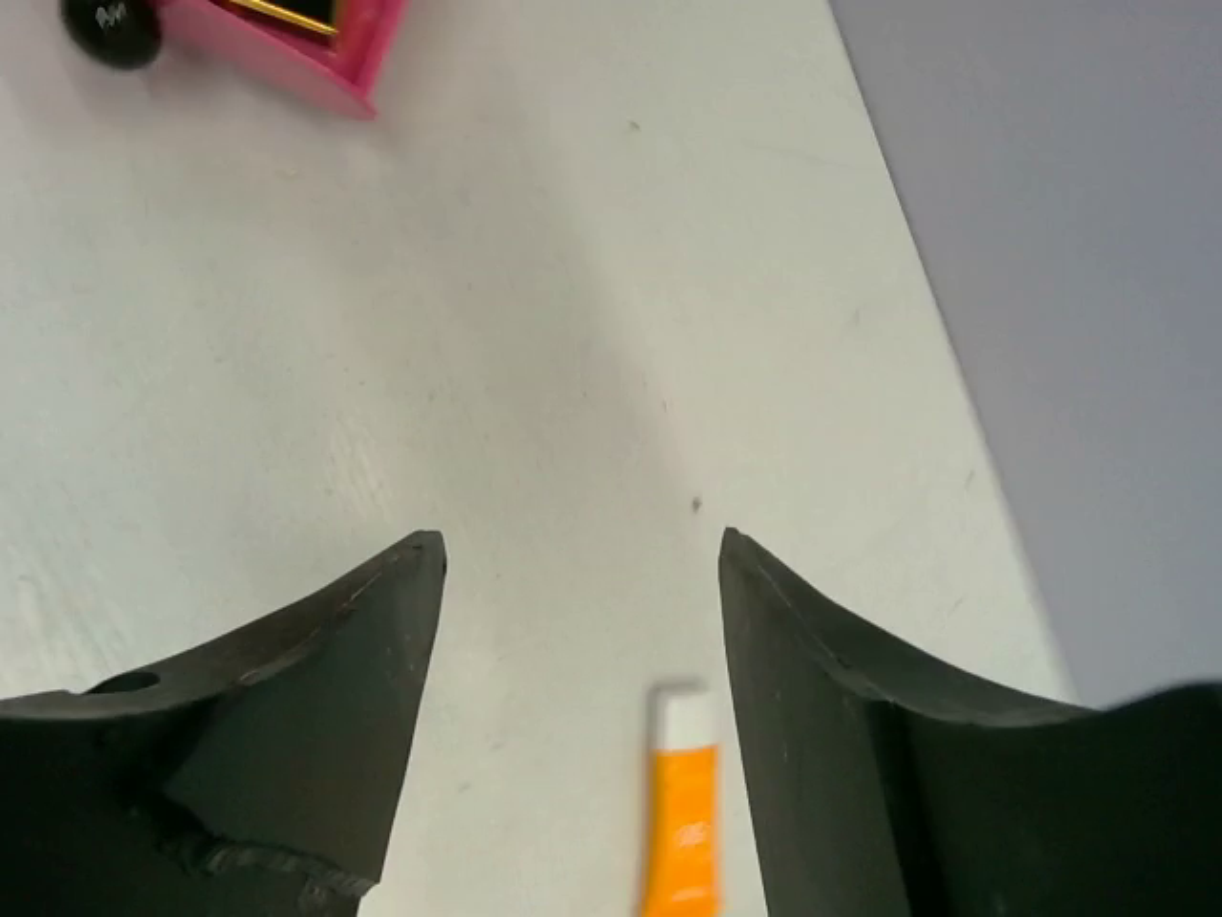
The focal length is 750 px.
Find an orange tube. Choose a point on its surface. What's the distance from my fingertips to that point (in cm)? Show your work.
Where the fingertips would meet: pixel (579, 553), depth ~ 14.9 cm
Orange tube: pixel (684, 812), depth ~ 36.5 cm
Ahead = object depth - fingertip depth = 36.5 - 14.9 = 21.6 cm
Right of the fingertips ~ 4.2 cm
Down from the fingertips ~ 15.2 cm
Distance = sqrt(ahead**2 + right**2 + down**2) = sqrt(21.6**2 + 4.2**2 + 15.2**2) = 26.7 cm
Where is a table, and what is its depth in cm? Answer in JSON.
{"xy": [478, 344], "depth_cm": 36.2}
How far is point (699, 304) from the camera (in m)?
0.41
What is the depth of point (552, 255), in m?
0.38
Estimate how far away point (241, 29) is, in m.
0.27
